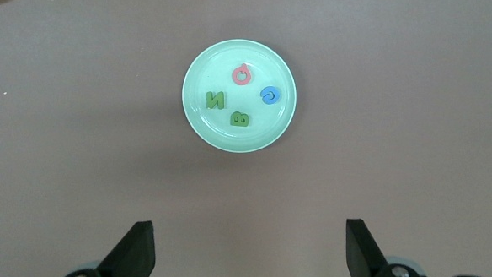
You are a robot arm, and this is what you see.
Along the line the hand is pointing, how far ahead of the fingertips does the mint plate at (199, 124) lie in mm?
420 millimetres
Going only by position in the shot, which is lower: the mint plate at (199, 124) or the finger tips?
the finger tips
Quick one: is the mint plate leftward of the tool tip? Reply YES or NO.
YES
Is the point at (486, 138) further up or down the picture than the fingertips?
up
